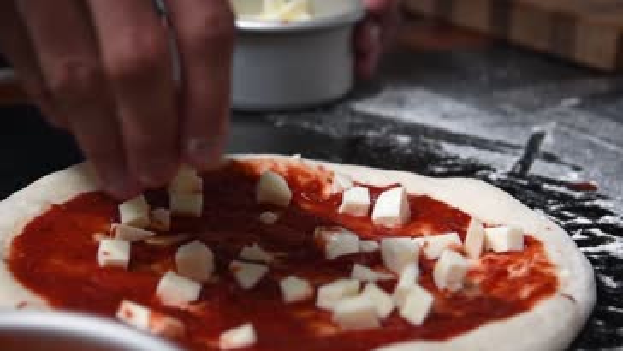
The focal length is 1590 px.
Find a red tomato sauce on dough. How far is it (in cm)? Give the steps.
Pixel: (295, 249)
Edges: (12, 254), (557, 285)
Size in pixels = √((557 − 12)² + (285 − 254)²) = 546 px
Actual size ≈ 23.1 cm
Depth = focal length × actual size / size in pixels = 1590 × 23.1 / 546 = 67.3 cm
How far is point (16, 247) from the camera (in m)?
0.700
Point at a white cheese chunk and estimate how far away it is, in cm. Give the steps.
Pixel: (356, 314)
Edges: (332, 312), (377, 317)
Size in pixels = √((377 − 332)² + (317 − 312)²) = 45 px
Actual size ≈ 1.8 cm
Depth = focal length × actual size / size in pixels = 1590 × 1.8 / 45 = 63.6 cm
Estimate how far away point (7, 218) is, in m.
0.729
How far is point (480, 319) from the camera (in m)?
0.641
